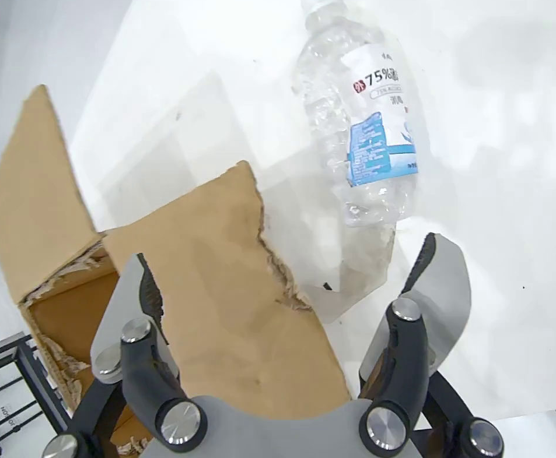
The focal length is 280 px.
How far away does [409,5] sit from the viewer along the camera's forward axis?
0.652ft

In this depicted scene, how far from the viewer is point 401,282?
256mm

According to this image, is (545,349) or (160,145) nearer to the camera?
(545,349)

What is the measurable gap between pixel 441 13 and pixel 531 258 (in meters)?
0.196

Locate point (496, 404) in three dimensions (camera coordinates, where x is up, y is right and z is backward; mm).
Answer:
(-163, 201, -233)

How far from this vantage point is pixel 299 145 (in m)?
0.277

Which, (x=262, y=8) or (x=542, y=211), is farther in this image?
(x=262, y=8)

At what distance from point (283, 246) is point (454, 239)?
0.563 feet

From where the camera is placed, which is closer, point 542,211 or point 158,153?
point 542,211

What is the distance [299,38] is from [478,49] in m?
0.147

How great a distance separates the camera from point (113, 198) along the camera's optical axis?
47.1 centimetres

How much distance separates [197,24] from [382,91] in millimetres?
234

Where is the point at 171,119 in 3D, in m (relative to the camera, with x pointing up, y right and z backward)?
(0.136, -0.135, -0.357)

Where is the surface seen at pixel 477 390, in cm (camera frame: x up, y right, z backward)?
(-15.2, 18.6, -23.9)

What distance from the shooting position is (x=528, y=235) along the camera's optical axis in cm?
19.3

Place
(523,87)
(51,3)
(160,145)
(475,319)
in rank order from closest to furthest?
(523,87)
(475,319)
(160,145)
(51,3)

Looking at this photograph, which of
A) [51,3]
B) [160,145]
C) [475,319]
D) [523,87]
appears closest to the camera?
[523,87]

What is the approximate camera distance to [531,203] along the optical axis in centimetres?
18.8

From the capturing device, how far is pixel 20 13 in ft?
5.698

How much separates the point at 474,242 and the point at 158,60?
0.392 metres

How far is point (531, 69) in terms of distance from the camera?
0.556ft

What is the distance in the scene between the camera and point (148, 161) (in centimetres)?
40.0

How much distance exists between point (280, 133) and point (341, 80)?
0.327ft
